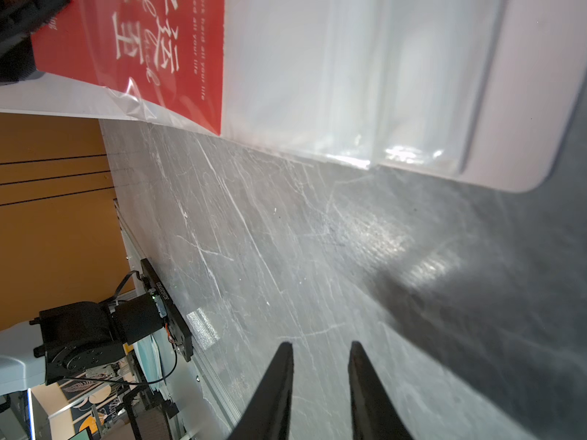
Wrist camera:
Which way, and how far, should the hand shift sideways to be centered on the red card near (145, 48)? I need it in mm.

It comes to 104 millimetres to the left.

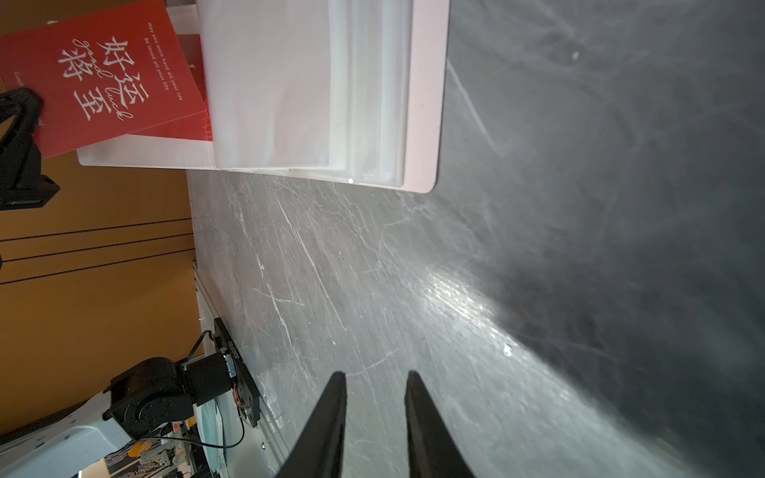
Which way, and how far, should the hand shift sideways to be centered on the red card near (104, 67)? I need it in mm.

It comes to 237 millimetres to the left.

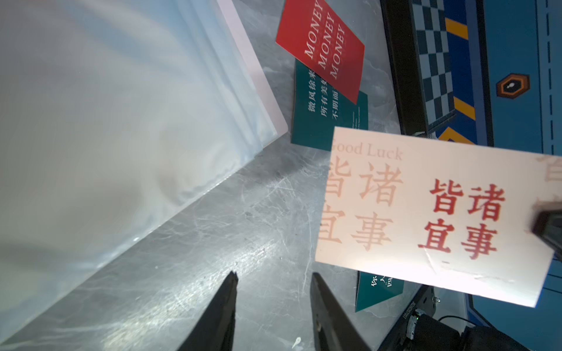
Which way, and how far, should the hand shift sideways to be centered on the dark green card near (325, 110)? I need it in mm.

It comes to 63 millimetres to the right.

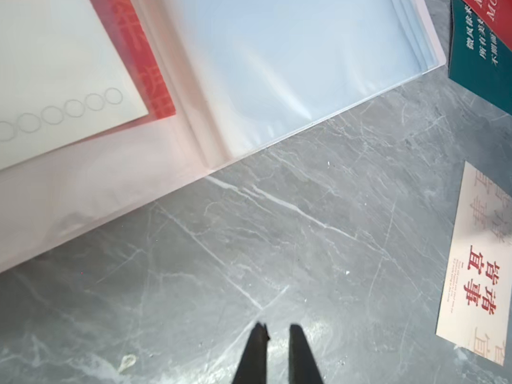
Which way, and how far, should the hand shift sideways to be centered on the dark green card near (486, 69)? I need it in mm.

It comes to 211 millimetres to the right.

